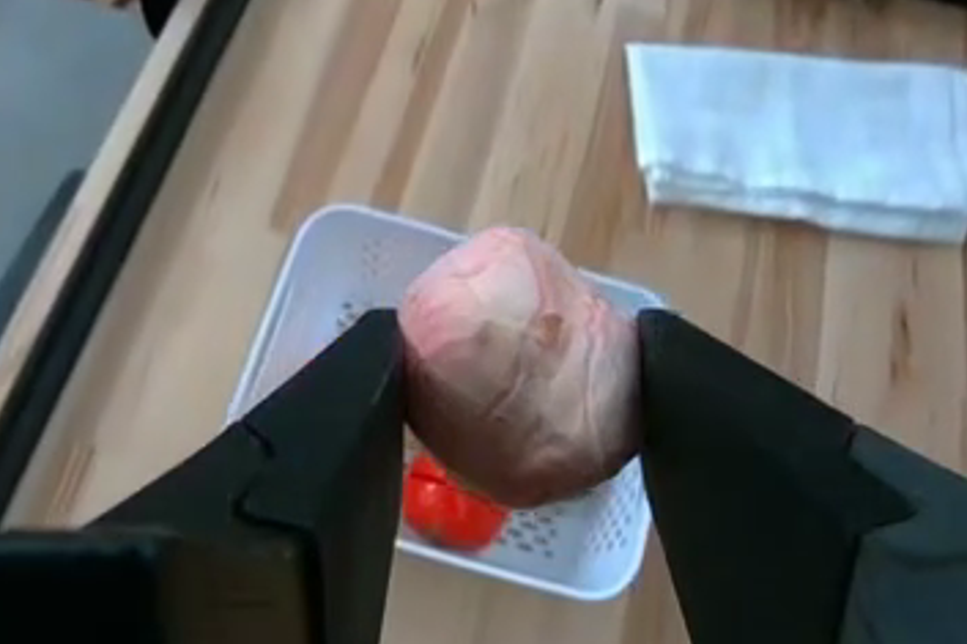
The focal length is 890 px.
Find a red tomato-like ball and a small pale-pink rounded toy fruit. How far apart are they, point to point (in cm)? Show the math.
Red tomato-like ball: pixel (456, 519), depth ≈ 41.9 cm
Small pale-pink rounded toy fruit: pixel (521, 368), depth ≈ 9.3 cm
Offset in the image plane ≈ 13.2 cm
Depth offset = 41.9 - 9.3 = 32.6 cm
Total distance = √(offset in the image plane² + depth offset²) = √(13.2² + 32.6²) = 35.2 cm
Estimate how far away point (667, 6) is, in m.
0.63
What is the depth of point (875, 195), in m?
0.56
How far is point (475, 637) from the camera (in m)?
0.45
